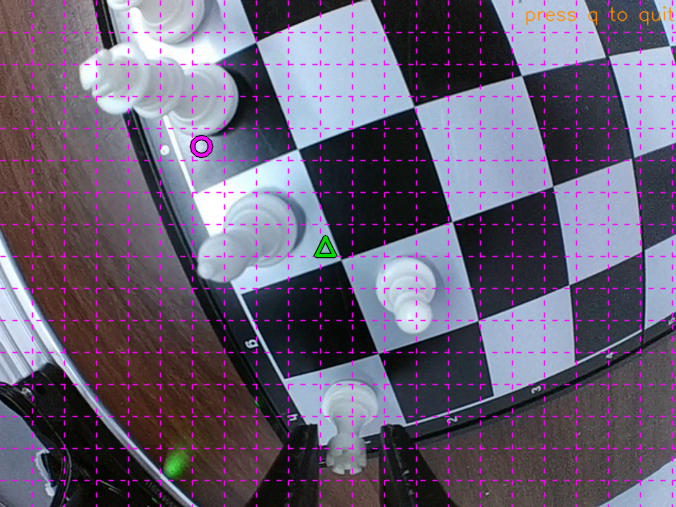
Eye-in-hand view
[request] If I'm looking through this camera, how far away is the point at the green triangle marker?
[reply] I'd estimate 3.8 in.
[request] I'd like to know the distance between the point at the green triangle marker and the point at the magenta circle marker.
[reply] About 1.7 in apart.
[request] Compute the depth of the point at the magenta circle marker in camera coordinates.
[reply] 3.5 in from the camera.
